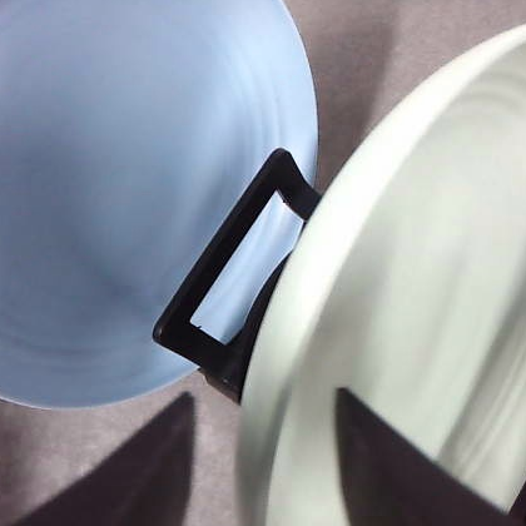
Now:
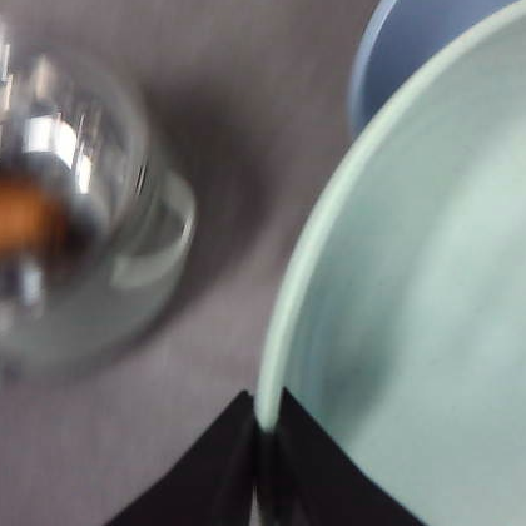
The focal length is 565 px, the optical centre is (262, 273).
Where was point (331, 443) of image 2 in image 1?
on the gripper
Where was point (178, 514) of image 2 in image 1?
on the gripper
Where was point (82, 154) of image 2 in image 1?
out of view
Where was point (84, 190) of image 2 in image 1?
out of view
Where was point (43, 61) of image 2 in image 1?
out of view
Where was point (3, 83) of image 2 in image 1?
out of view
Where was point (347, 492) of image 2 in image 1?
on the gripper
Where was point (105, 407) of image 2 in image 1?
out of view
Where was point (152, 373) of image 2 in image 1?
out of view
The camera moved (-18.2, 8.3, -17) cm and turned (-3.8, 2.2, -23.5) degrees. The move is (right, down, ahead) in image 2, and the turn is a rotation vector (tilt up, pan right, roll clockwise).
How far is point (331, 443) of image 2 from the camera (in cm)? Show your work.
Same point in image 1: it moves with the camera, so can't triangulate
Depth by eye ~ 9.8 cm
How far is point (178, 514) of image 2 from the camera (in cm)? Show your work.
Same point in image 1: it moves with the camera, so can't triangulate
Depth by eye ~ 7.6 cm
